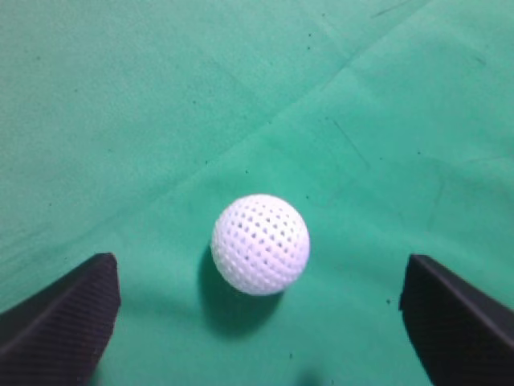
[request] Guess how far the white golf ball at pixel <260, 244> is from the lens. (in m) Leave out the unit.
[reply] 0.146
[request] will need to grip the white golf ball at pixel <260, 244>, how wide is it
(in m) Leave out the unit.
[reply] 0.039
